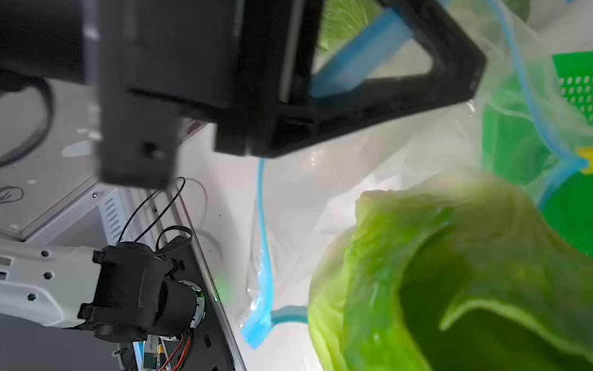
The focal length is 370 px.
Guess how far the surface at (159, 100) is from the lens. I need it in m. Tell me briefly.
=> The camera is 0.070 metres from the surface at (159, 100).
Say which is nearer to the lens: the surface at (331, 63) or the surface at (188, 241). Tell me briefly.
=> The surface at (331, 63) is in front.
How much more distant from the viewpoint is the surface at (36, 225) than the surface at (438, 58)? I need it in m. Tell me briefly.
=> 0.609 metres, approximately.
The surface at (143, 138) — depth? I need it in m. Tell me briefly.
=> 0.072 metres, roughly.
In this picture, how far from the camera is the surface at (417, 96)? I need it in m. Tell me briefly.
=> Its depth is about 0.120 metres.
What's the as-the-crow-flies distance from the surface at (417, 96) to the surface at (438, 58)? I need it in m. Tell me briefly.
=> My estimate is 0.013 metres.
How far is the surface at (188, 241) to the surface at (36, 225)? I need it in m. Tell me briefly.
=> Around 0.331 metres, point to point.
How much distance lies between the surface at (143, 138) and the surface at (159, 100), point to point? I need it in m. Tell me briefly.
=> 0.007 metres or so.
